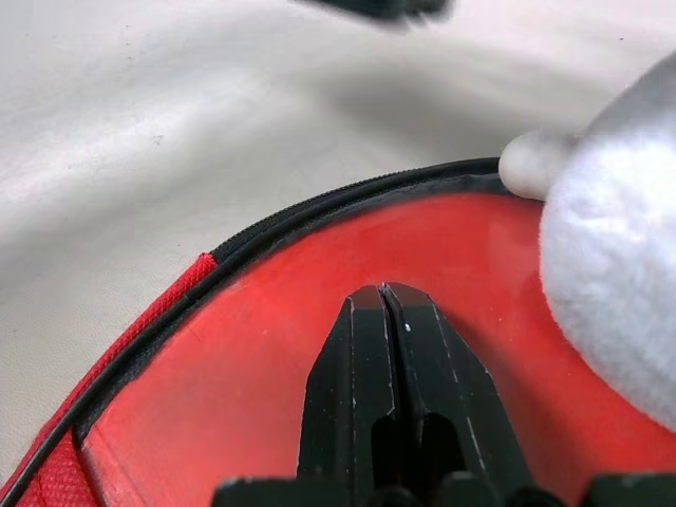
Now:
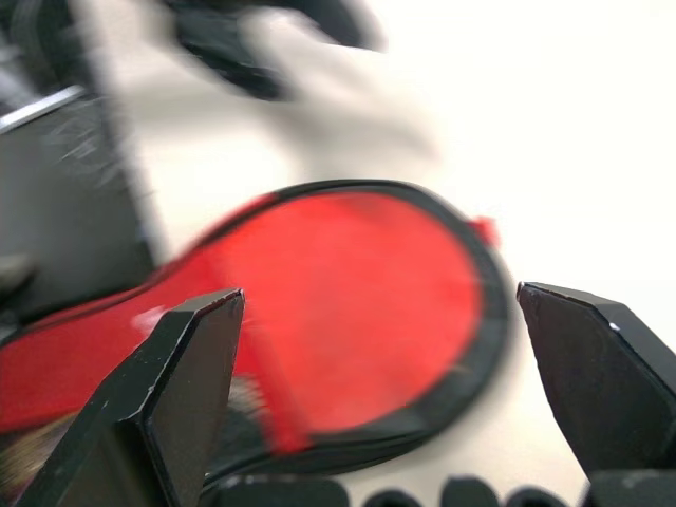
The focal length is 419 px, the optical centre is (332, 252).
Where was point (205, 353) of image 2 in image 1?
on the gripper
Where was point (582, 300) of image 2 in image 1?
on the gripper
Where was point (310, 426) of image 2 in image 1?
out of view
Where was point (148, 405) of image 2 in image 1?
on the gripper
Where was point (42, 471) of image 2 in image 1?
on the gripper
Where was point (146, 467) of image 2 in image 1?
on the gripper
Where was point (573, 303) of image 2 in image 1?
on the gripper
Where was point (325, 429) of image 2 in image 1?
out of view
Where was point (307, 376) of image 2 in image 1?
out of view
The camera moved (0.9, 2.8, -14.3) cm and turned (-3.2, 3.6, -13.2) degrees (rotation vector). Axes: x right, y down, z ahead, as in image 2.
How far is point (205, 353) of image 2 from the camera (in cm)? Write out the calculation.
In image 1: it moves with the camera, so can't triangulate
Depth ≈ 7.8 cm
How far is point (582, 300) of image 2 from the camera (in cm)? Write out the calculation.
In image 1: it moves with the camera, so can't triangulate
Depth ≈ 7.9 cm
